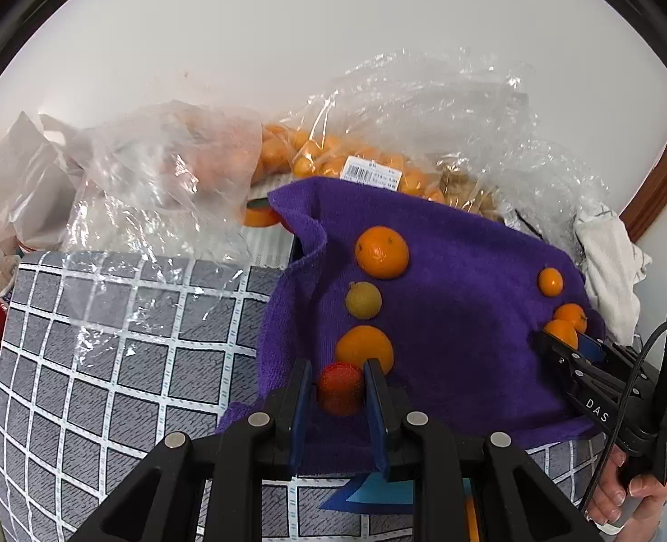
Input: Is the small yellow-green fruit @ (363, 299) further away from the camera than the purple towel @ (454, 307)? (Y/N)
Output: N
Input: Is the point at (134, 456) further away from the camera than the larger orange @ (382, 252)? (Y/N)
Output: N
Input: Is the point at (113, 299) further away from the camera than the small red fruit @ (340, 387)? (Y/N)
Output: Y
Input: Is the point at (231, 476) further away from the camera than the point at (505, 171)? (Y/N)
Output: N
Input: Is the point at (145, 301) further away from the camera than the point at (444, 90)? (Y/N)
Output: N
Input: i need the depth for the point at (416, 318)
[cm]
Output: 19.9
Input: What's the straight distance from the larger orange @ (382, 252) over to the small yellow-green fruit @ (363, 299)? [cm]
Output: 4.0
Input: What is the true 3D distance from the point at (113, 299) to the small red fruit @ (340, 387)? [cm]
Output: 17.8
